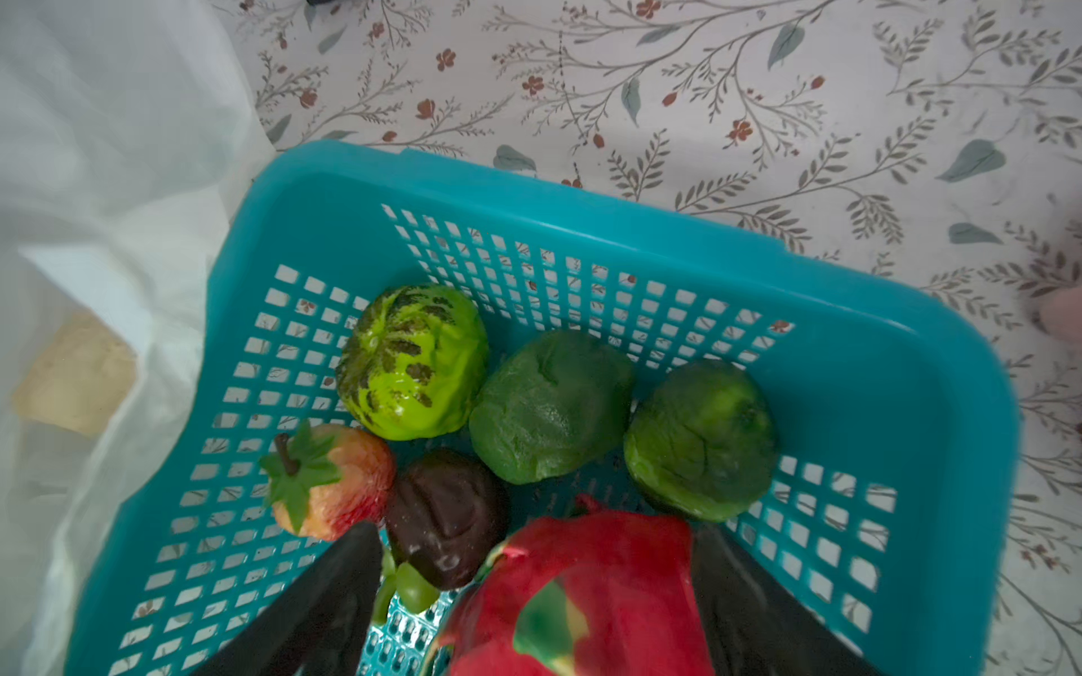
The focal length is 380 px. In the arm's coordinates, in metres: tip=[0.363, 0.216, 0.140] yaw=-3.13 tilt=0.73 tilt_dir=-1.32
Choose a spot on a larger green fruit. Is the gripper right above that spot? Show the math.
Larger green fruit: at (411, 369)
Going straight down, the gripper lands at: (584, 485)
Offset right in the image ≈ -0.067 m
Offset up in the image ≈ 0.051 m
Image right, in the arm's axes = (cos(yaw), sin(yaw)) = (cos(-3.13), sin(-3.13)) = (-1.000, -0.012)
Image up, in the arm's axes = (-sin(yaw), cos(yaw)) = (0.012, -1.000)
Move = offset right × image right + offset up × image up = -0.067 × (-1.000, -0.012) + 0.051 × (0.012, -1.000) = (0.068, -0.050) m
Target = tip + move = (0.363, 0.216) + (0.068, -0.050) = (0.431, 0.166) m
Length of the move = √(0.068² + (-0.050)²) = 0.084 m
Lined up (within 0.02 m)? 0.084 ≥ 0.02, so no
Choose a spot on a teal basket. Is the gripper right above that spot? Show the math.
Teal basket: at (873, 529)
Going straight down, the gripper lands at: (584, 485)
Offset right in the image ≈ 0.096 m
Offset up in the image ≈ 0.000 m
Image right, in the arm's axes = (cos(yaw), sin(yaw)) = (cos(-3.13), sin(-3.13)) = (-1.000, -0.012)
Image up, in the arm's axes = (-sin(yaw), cos(yaw)) = (0.012, -1.000)
Move = offset right × image right + offset up × image up = 0.096 × (-1.000, -0.012) + 0.000 × (0.012, -1.000) = (-0.096, -0.001) m
Target = tip + move = (0.363, 0.216) + (-0.096, -0.001) = (0.267, 0.215) m
Length of the move = √((-0.096)² + (-0.001)²) = 0.096 m
Lined up (within 0.02 m)? 0.096 ≥ 0.02, so no
